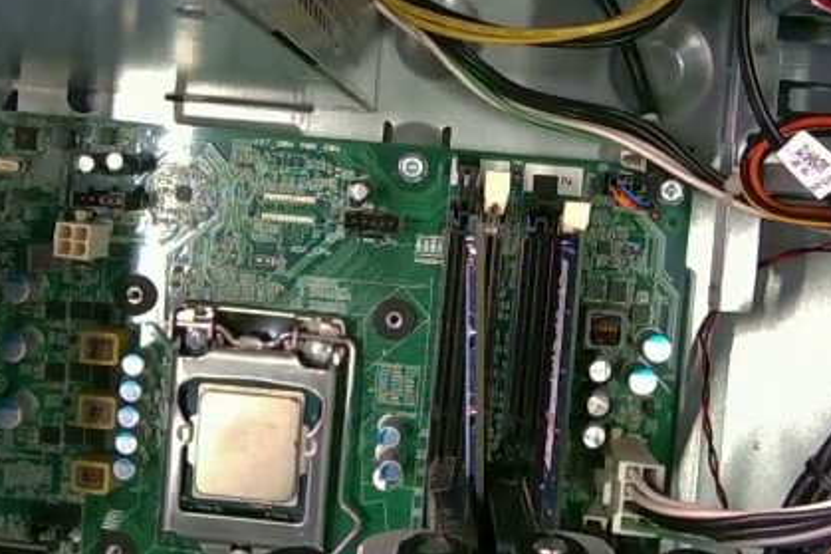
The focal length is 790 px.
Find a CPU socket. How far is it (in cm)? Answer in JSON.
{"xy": [260, 374], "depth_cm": 21.9}
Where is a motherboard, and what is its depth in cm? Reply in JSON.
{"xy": [149, 358], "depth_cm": 22.4}
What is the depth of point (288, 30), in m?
0.12
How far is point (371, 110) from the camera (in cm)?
22.8
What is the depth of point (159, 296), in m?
0.23
